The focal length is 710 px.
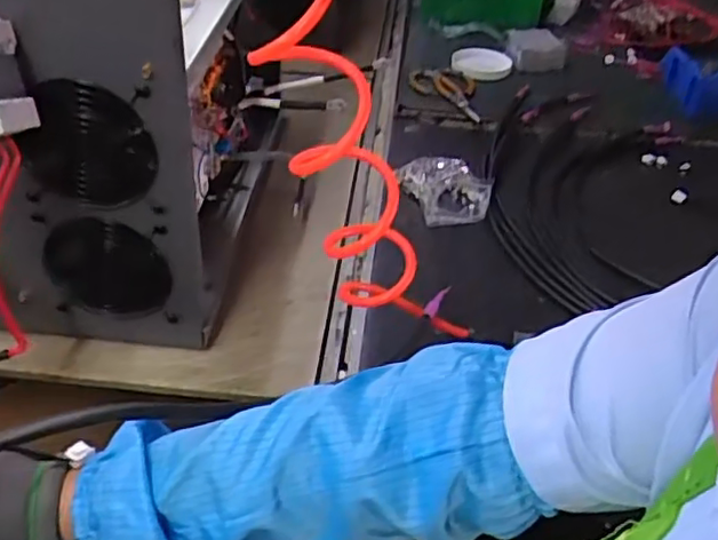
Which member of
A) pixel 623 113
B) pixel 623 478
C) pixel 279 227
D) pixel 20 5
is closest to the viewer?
pixel 623 478

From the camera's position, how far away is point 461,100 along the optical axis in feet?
3.507

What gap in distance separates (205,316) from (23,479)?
27.4cm

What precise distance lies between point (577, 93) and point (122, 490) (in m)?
0.914

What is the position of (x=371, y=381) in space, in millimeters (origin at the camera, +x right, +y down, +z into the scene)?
(7, 64, 411)

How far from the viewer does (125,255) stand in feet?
2.074

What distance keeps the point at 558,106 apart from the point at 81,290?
72.7 cm

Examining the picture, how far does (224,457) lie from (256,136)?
58.6 cm

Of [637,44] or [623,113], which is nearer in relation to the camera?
[623,113]

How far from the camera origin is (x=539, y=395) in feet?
1.150

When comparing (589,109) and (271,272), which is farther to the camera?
(589,109)

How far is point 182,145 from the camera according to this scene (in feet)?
1.899

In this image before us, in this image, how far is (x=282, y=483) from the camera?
390 mm

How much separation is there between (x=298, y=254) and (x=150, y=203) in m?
0.247

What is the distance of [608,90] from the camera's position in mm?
1098

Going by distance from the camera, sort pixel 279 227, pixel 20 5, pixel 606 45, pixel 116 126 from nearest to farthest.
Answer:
1. pixel 20 5
2. pixel 116 126
3. pixel 279 227
4. pixel 606 45

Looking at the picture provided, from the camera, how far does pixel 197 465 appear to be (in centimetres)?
40.8

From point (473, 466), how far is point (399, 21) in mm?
1128

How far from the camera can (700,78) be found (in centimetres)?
105.7

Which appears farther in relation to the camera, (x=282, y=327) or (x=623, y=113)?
(x=623, y=113)

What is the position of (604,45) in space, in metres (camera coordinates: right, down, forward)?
(0.428, -0.392, 1.247)

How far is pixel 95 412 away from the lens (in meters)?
0.386

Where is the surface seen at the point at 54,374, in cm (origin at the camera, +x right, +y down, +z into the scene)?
(-29.0, 9.9, 67.9)
